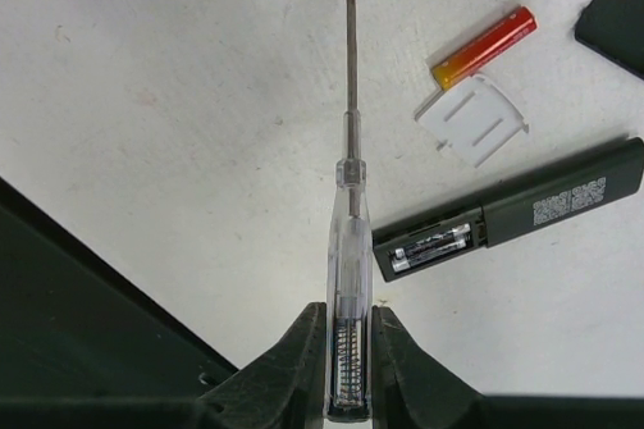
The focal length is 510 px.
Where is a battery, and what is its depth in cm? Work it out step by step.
Location: (492, 44)
Opposite edges: (438, 81), (532, 15)
Apparent span = sqrt((532 - 438)^2 + (81 - 15)^2) = 115 px
True span: about 4.3 cm
Distance from the camera = focal length * true span / apparent span = 510 * 4.3 / 115 = 19.1 cm
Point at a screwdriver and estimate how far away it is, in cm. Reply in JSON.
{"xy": [350, 242], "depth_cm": 13.9}
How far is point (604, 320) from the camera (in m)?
0.421
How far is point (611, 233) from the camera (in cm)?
32.9
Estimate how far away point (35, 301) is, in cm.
24.7
